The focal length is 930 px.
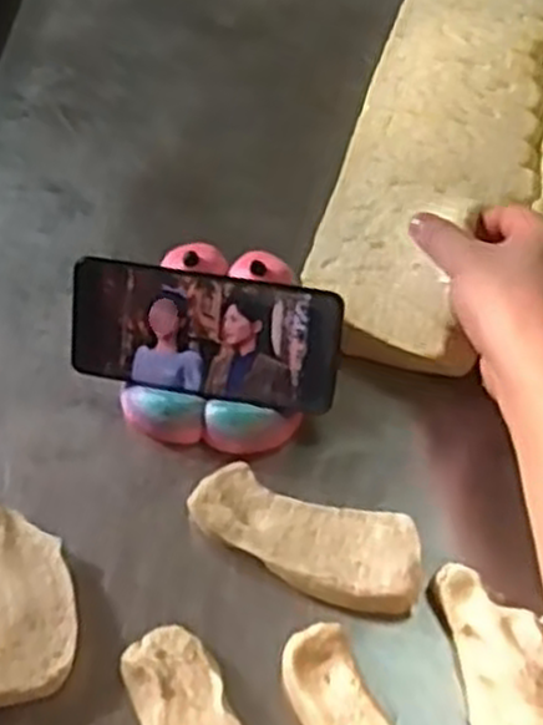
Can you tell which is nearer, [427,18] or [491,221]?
[491,221]

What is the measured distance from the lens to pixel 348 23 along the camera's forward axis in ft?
2.671

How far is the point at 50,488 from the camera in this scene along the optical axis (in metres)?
0.558

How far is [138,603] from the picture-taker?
20.51 inches

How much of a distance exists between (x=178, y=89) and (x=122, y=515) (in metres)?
0.387

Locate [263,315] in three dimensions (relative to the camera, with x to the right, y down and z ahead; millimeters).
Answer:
(-5, -27, 540)

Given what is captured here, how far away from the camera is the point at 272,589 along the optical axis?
530mm

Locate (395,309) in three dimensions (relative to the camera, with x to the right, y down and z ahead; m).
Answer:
(0.076, -0.033, 0.579)

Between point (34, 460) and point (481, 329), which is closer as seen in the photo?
point (481, 329)

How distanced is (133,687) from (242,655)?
6.1cm

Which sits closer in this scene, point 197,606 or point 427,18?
point 197,606

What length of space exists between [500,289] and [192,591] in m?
0.235

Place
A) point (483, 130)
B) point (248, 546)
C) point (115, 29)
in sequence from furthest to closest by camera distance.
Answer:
point (115, 29), point (483, 130), point (248, 546)

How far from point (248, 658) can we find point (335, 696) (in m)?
0.060

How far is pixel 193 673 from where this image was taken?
481mm

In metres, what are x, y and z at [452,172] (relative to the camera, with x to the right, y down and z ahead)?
(0.124, -0.131, 0.640)

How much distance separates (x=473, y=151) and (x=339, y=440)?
0.227 metres

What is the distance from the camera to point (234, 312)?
0.541 metres

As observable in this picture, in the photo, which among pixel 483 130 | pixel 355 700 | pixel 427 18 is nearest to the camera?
pixel 355 700

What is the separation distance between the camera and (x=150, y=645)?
1.604ft

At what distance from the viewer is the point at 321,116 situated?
74.1 cm

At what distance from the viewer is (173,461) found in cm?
57.4
